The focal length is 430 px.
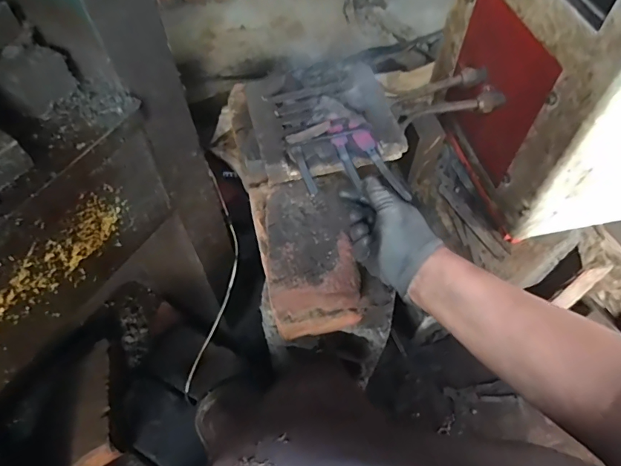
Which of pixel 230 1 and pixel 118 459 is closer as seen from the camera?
pixel 118 459

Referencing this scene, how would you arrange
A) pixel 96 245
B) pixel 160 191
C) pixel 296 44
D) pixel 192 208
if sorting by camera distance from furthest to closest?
pixel 296 44, pixel 192 208, pixel 160 191, pixel 96 245

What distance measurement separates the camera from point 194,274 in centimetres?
74.9

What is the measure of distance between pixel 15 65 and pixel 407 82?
114.7cm

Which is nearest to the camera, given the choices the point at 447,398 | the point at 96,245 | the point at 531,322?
the point at 531,322

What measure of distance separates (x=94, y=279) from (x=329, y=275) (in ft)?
0.892

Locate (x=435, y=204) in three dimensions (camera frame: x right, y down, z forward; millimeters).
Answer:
(206, -47, 701)

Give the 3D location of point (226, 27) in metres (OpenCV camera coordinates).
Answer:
(-0.249, -0.614, 1.269)

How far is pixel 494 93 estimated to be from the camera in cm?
56.1

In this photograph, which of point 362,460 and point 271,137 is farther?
point 271,137

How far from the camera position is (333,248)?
0.531 meters

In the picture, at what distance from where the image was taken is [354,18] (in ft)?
4.211

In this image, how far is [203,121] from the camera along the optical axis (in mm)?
1292

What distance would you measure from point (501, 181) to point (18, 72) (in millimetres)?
573

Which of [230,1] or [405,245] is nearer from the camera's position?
[405,245]

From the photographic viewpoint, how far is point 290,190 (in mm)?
573

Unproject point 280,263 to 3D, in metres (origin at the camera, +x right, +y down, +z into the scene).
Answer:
(-0.036, 0.036, 0.513)

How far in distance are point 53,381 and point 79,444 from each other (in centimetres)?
26.7

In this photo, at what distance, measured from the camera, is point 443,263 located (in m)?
0.413

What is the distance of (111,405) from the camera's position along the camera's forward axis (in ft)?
2.585

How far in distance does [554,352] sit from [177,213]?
1.543ft

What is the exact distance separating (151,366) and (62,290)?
0.507 m

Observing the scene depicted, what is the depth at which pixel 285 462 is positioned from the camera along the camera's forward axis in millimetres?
371
